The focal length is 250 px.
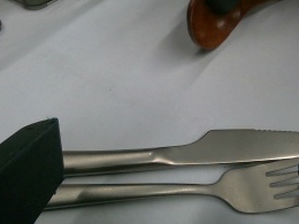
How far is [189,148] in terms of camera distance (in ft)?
0.430

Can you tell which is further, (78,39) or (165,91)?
(78,39)

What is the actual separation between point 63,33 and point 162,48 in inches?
2.92

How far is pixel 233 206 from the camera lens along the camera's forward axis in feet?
0.377

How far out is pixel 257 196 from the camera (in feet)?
0.387

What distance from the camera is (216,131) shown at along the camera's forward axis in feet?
0.456

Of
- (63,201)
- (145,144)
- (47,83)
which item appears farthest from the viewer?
(47,83)

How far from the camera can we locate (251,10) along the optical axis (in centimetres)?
22.8

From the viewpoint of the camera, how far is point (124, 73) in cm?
16.7

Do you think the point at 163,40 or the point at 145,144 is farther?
the point at 163,40

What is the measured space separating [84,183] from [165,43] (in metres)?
0.119

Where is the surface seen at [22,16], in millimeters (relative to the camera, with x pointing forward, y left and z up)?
(195, 98, 74)

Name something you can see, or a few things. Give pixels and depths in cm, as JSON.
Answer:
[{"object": "knife", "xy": [214, 148], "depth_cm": 13.2}, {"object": "fork", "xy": [236, 190], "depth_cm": 11.9}]

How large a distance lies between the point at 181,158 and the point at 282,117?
75 millimetres

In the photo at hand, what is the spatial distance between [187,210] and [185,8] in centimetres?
17.6

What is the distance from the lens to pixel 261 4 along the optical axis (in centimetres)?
22.7

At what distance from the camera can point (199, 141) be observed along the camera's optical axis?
134mm

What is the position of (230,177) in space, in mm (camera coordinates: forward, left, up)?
(123, -41, -33)
